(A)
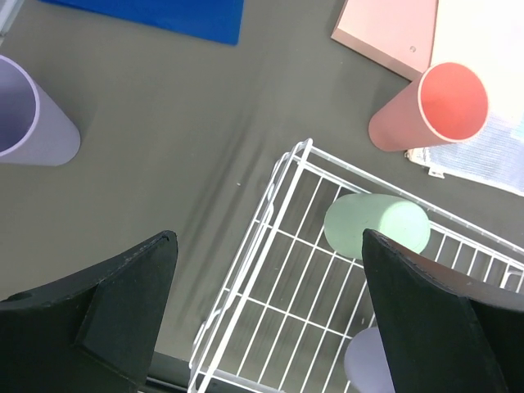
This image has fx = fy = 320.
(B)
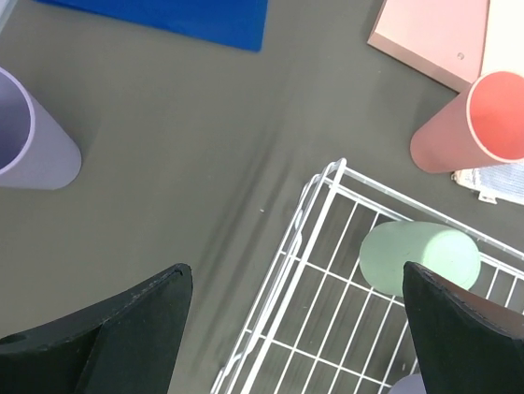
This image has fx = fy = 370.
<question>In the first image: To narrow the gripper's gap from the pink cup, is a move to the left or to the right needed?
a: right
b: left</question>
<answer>a: right</answer>
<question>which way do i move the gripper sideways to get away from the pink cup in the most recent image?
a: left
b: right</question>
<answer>a: left</answer>
